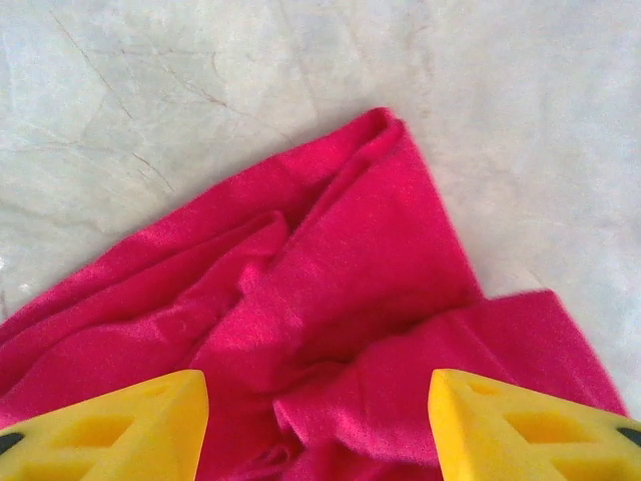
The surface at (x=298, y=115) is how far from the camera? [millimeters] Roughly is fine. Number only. 132
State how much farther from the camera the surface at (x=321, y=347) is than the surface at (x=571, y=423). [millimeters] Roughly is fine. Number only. 81
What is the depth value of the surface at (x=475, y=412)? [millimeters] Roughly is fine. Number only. 69
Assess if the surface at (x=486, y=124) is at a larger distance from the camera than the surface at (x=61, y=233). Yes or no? Yes.
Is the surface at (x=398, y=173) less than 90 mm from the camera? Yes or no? No.
